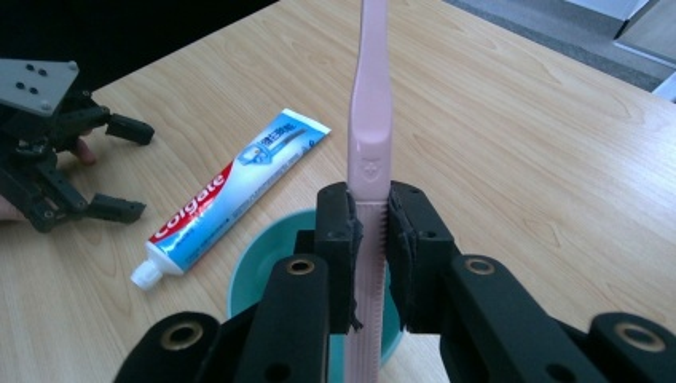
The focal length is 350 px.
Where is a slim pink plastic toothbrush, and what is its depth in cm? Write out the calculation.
Location: (369, 146)
Edge pixels: (350, 190), (388, 192)
Apparent size = sqrt((388 - 350)**2 + (192 - 190)**2) = 38 px
Physical size ~ 1.1 cm
Distance from the camera = focal length * physical size / apparent size = 350 * 1.1 / 38 = 10.1 cm
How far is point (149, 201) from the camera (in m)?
0.327
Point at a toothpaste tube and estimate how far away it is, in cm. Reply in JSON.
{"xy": [198, 225], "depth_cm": 27.3}
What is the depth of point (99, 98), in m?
0.420
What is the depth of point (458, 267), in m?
0.071
